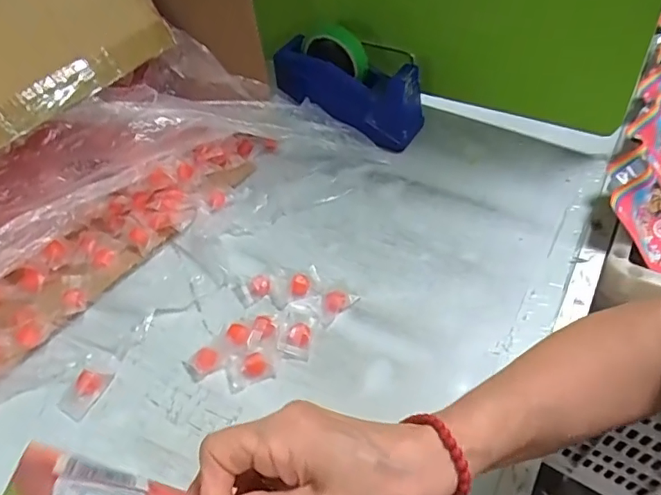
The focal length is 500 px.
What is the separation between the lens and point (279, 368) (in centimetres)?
48.9

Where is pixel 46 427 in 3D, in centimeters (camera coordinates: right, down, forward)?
(-26.7, 17.0, 47.5)

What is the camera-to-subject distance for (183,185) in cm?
63.9

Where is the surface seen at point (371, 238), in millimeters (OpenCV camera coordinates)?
(49, -11, 596)

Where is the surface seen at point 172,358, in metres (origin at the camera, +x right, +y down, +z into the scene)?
(-0.159, 0.112, 0.507)

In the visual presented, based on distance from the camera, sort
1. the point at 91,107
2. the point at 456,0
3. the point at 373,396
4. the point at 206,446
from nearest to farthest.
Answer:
the point at 206,446
the point at 373,396
the point at 91,107
the point at 456,0

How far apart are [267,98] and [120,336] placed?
13.80 inches

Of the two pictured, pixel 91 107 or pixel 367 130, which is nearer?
pixel 91 107

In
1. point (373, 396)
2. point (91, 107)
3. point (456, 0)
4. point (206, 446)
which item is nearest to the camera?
point (206, 446)

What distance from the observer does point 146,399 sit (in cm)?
48.0

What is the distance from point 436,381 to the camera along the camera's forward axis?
1.547 feet

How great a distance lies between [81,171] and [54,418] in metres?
0.244

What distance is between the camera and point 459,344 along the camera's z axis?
491 mm

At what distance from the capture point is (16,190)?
497 millimetres

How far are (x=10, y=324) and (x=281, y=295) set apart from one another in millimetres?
281

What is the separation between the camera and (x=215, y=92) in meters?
0.660

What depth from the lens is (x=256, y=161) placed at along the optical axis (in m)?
0.704

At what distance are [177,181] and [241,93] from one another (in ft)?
0.472

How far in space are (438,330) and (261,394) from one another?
0.602ft

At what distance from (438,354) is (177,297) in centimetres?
29.0

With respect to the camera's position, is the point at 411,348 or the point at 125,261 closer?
the point at 411,348

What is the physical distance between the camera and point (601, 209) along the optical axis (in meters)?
0.598

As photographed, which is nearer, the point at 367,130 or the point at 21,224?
the point at 21,224
